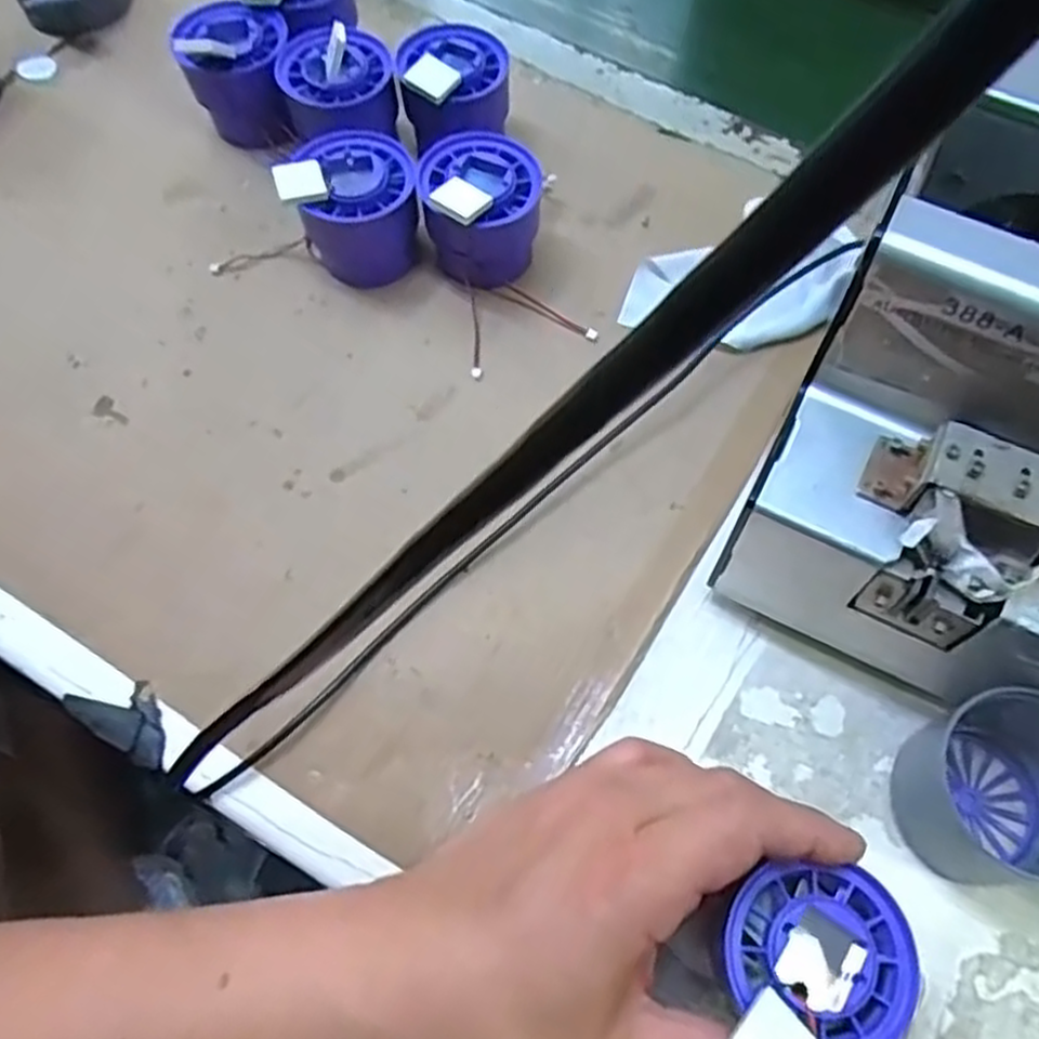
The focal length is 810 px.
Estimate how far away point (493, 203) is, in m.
0.36
